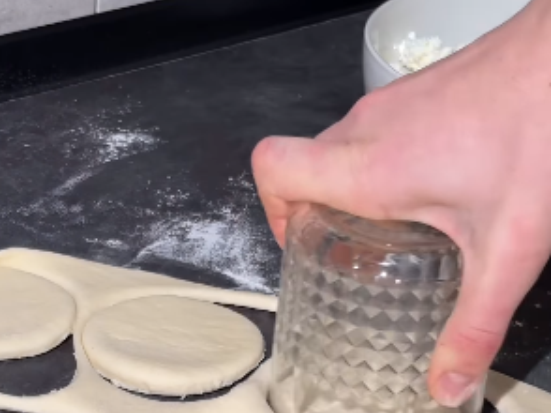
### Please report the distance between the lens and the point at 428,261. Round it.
It's about 85 cm away.

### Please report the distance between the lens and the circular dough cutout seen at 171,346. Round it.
It's about 92 cm away.

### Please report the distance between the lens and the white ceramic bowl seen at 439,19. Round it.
It's about 113 cm away.

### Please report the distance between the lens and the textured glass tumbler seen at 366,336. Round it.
It's about 86 cm away.

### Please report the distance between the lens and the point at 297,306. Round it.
It's about 87 cm away.

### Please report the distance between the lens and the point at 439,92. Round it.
It's about 80 cm away.

